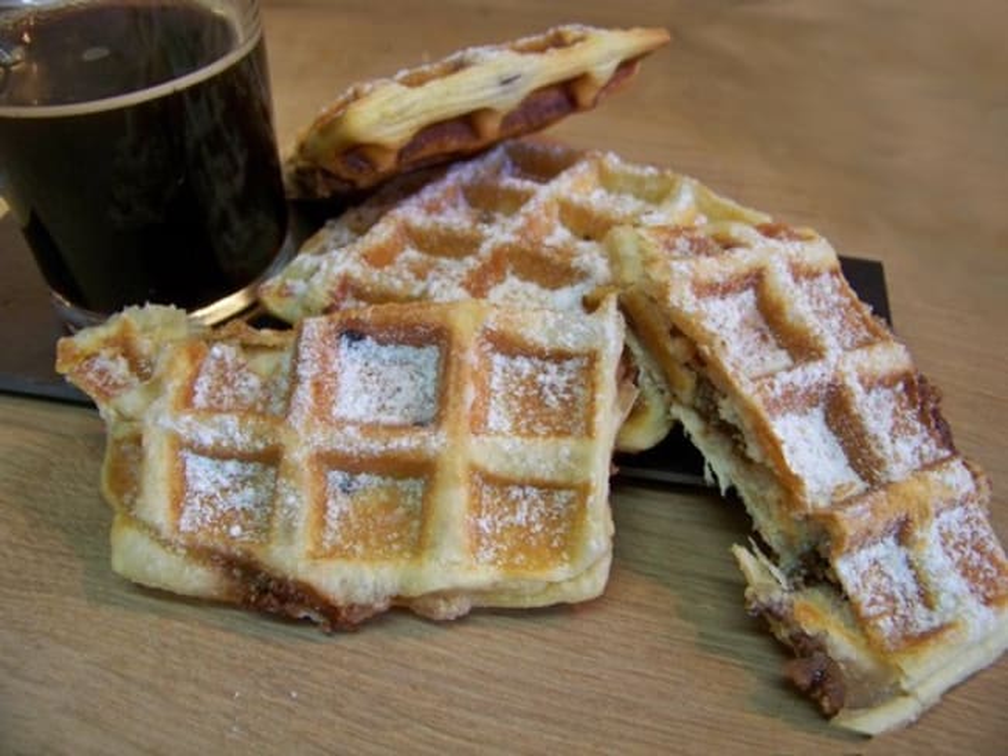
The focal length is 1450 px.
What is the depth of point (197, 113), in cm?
31.9
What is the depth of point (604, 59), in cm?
34.8
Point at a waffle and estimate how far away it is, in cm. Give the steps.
Position in the image: (360, 454)
Opposite edges: (109, 450), (607, 459)
Apparent size = √((607 − 109)² + (459 − 450)²) = 498 px
True size ≈ 10.0 cm
Distance from the camera = focal length × true size ÷ apparent size = 1450 × 10.0 ÷ 498 = 29.1 cm
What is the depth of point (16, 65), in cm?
31.4
